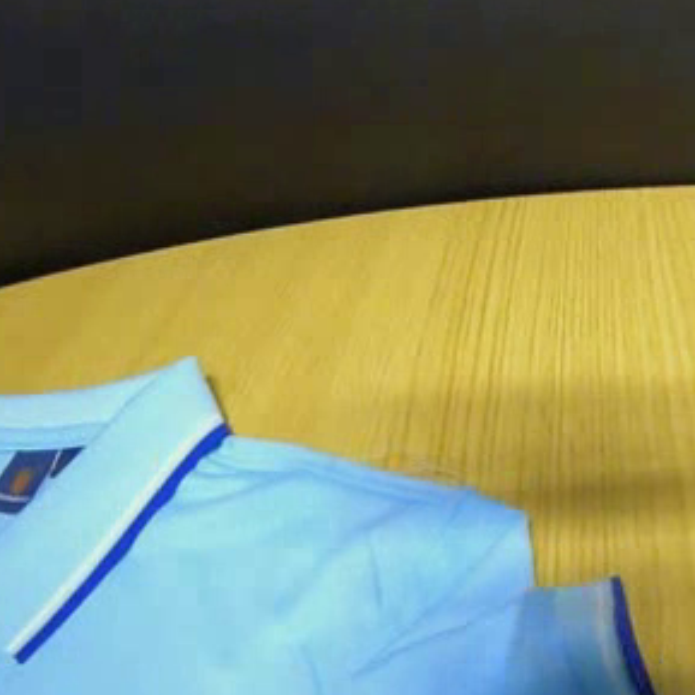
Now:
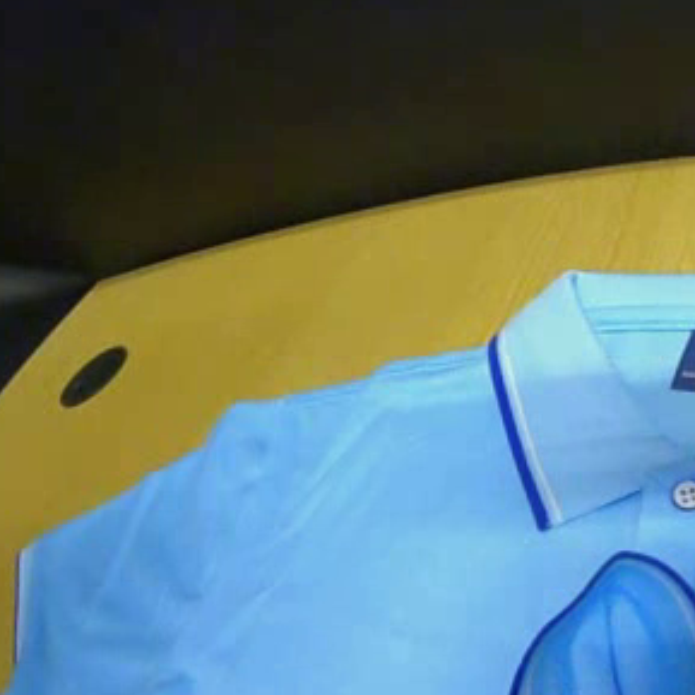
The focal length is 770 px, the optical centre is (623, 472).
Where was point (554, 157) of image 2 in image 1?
[19, 265]
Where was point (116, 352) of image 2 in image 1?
out of view
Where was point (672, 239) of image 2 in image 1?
[47, 354]
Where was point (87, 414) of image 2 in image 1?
out of view
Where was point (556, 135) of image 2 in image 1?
[15, 246]
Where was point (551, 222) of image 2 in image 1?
out of view
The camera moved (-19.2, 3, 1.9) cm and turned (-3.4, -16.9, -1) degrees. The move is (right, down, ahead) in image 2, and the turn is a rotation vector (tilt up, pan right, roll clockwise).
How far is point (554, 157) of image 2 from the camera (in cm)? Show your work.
Match in image 1: (19, 265)
Lens distortion: too large to triangulate
Depth by eye ≈ 37.0 cm
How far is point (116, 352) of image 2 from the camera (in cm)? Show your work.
Match in image 1: out of view, so can't triangulate
Depth by eye ≈ 38.4 cm
